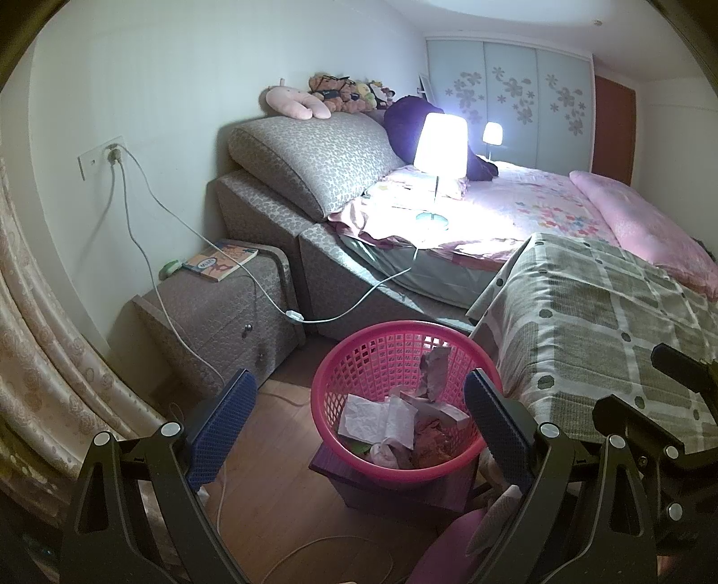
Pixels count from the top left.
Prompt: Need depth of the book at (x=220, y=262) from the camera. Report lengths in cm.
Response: About 84.5 cm.

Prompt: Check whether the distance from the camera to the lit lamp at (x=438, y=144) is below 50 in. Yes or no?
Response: Yes.

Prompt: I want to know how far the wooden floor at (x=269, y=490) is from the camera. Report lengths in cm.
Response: About 64.0 cm.

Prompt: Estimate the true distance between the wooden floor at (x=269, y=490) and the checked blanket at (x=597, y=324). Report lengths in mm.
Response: About 859 mm.

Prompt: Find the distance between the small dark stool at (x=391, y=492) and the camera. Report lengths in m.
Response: About 0.328 m.

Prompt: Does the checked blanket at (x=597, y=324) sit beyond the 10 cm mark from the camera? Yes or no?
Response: Yes.

